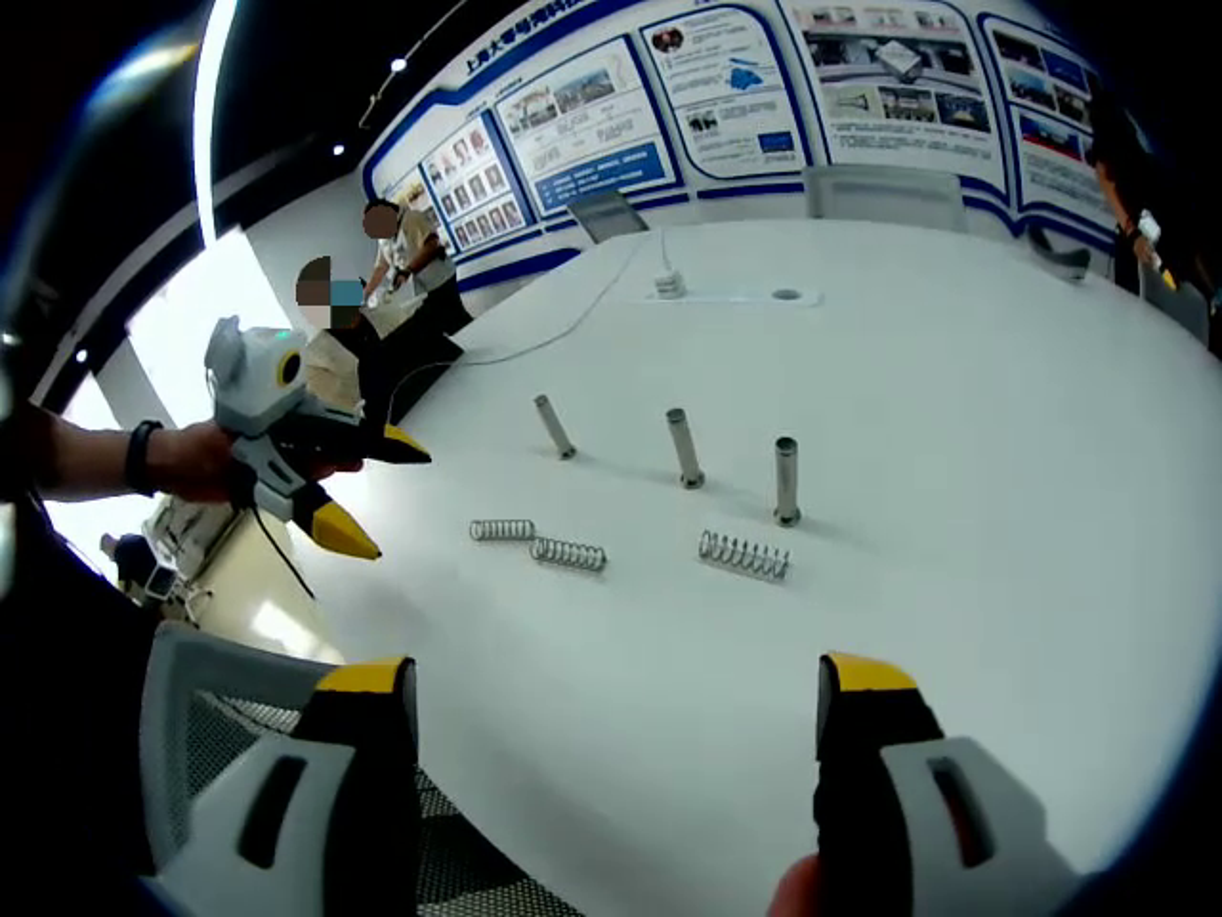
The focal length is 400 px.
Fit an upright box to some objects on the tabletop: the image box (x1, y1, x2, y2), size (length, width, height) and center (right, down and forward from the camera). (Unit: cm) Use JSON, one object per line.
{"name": "metal cylindrical pin", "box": [773, 437, 802, 527], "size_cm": [1.5, 1.1, 5.7], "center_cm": [9.6, 1.4, 20.4]}

